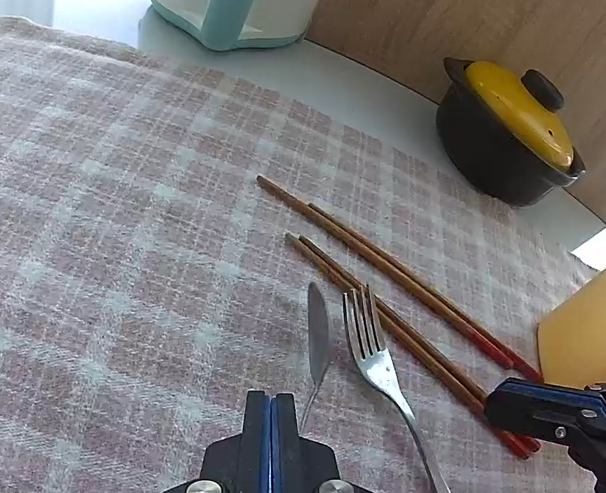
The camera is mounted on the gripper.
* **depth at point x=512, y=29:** 41.0 centimetres
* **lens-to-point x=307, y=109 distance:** 35.7 centimetres
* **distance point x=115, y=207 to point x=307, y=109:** 19.4 centimetres
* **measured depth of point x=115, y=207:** 22.7 centimetres
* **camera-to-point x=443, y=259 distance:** 31.7 centimetres
